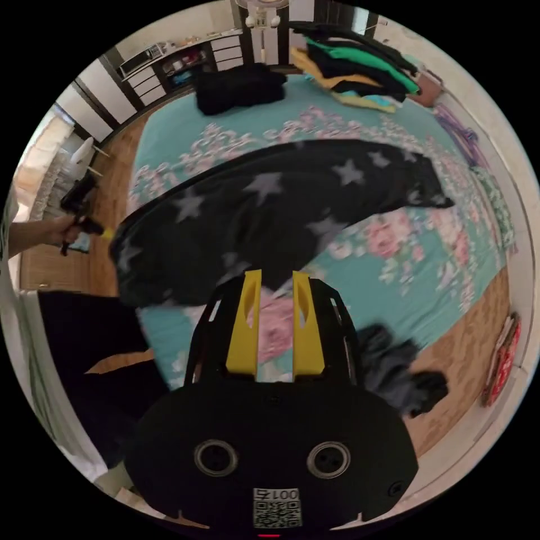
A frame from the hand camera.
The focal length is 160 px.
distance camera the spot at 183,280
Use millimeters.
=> 290
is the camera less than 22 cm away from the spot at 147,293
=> nope
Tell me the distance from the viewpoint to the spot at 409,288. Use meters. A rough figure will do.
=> 0.29
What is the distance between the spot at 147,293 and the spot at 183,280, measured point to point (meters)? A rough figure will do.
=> 0.10
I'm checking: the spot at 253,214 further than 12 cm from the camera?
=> yep
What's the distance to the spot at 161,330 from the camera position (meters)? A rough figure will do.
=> 0.28
